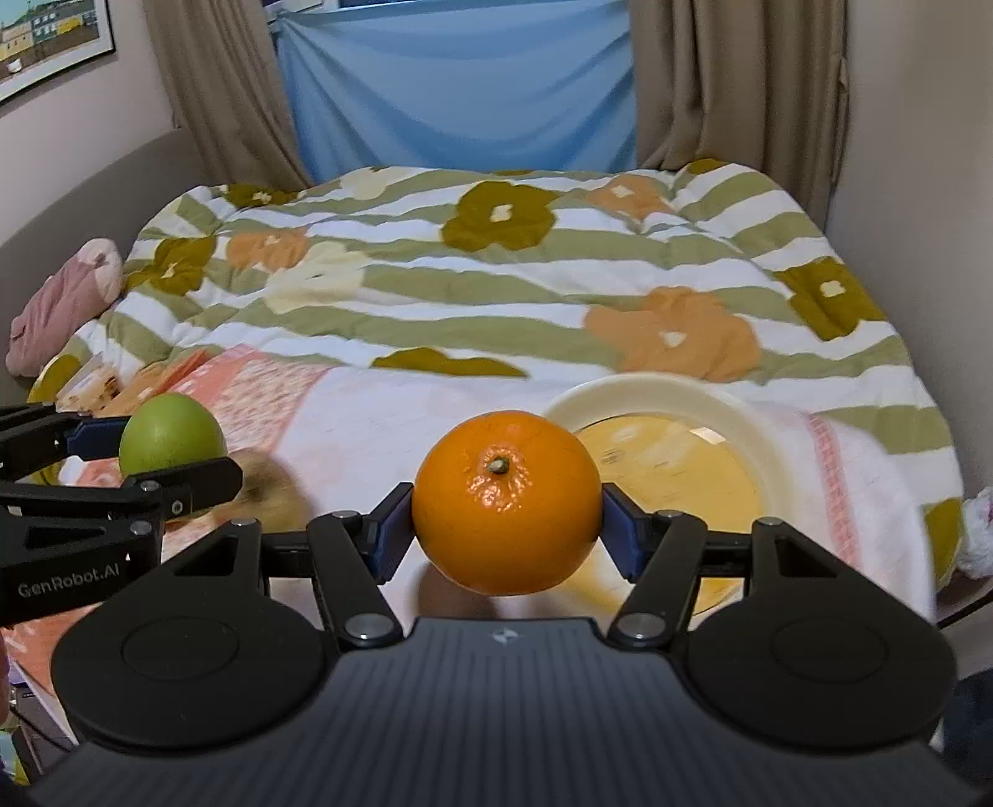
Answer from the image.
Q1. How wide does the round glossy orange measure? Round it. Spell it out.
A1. Five centimetres.

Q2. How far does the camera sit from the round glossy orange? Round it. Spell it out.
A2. Eleven centimetres.

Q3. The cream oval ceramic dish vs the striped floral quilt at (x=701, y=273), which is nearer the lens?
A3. The cream oval ceramic dish.

